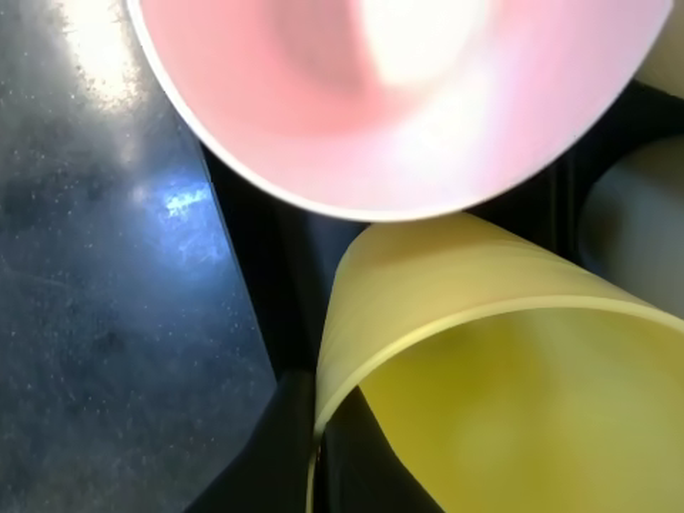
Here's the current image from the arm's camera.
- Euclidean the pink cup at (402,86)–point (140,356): 14.5 cm
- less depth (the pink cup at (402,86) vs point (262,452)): point (262,452)
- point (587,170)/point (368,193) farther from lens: point (587,170)
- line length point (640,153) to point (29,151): 19.8 cm
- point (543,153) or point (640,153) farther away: point (640,153)
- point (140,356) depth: 18.5 cm
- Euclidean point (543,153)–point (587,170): 9.7 cm
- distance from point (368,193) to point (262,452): 4.4 cm
